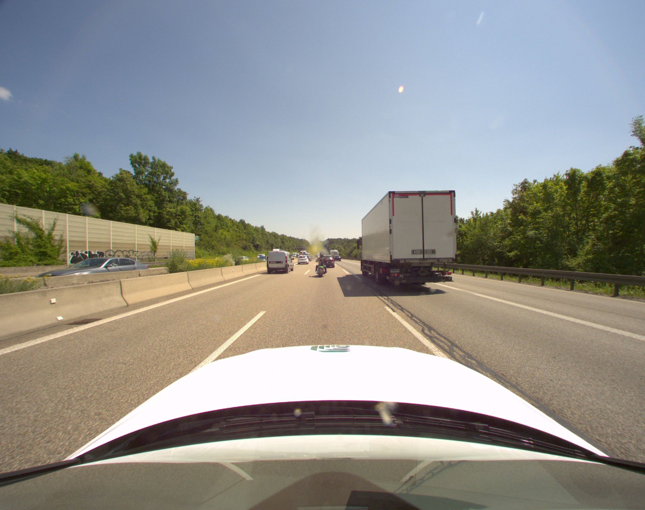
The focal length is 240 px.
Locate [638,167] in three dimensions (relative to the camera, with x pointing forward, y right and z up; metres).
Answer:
(13.48, 17.41, 4.76)

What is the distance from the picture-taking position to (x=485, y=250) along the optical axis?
2456 cm

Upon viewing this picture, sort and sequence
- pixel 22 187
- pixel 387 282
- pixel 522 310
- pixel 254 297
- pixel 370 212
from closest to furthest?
1. pixel 522 310
2. pixel 254 297
3. pixel 387 282
4. pixel 370 212
5. pixel 22 187

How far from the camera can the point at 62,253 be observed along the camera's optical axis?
23886 millimetres

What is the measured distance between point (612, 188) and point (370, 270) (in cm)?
1724

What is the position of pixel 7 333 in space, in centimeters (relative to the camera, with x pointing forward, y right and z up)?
(457, -605, -149)

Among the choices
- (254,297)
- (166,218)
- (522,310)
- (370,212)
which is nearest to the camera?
(522,310)

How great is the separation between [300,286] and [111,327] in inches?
281

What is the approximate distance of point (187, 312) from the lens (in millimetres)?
6582

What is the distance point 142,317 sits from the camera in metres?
6.12

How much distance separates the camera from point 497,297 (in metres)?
8.16

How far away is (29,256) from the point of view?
21083 mm

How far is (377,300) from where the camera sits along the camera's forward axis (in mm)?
7844

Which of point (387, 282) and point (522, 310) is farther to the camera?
point (387, 282)

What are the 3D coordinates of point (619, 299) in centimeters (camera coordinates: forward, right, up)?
(738, 894, -140)

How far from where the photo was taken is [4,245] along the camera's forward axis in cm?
1956

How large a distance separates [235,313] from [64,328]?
3501 mm

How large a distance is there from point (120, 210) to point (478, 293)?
145 feet

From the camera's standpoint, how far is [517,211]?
26636 millimetres

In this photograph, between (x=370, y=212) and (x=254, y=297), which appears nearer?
(x=254, y=297)

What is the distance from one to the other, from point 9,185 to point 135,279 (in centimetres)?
3540

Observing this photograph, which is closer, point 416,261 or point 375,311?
point 375,311

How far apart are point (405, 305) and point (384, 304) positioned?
60cm
